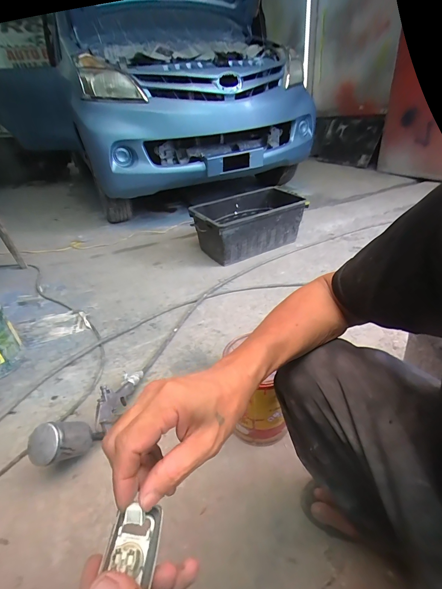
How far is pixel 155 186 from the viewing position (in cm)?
161.5

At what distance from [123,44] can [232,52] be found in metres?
0.559

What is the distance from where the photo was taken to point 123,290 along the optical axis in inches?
52.03

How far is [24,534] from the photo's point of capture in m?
0.569

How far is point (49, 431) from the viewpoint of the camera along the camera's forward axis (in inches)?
23.49

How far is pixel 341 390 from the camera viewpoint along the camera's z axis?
333mm

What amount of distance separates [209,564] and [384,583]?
29.2 cm

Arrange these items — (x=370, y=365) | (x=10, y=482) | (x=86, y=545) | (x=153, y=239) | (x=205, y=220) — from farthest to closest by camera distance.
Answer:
(x=153, y=239), (x=205, y=220), (x=10, y=482), (x=86, y=545), (x=370, y=365)

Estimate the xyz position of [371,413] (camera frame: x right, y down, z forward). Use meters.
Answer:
(0.164, 0.129, 0.318)

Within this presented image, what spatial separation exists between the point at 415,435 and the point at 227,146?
4.947ft

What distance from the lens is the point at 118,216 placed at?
189.0cm

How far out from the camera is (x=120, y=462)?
0.205m

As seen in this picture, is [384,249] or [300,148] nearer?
[384,249]

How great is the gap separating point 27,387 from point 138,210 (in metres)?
1.327

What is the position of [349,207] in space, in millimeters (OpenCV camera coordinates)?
(788, -532, 1799)

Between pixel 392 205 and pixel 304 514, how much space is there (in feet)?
5.690

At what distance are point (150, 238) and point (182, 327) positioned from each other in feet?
2.891

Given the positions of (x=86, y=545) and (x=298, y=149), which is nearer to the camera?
(x=86, y=545)

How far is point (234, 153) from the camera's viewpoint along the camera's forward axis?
154.6 cm

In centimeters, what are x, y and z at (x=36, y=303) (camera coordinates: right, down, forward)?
(-78.6, 3.9, 124.6)

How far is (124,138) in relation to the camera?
1.363 meters

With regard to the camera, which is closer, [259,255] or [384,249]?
[384,249]

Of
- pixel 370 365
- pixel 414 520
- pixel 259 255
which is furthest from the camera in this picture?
pixel 259 255
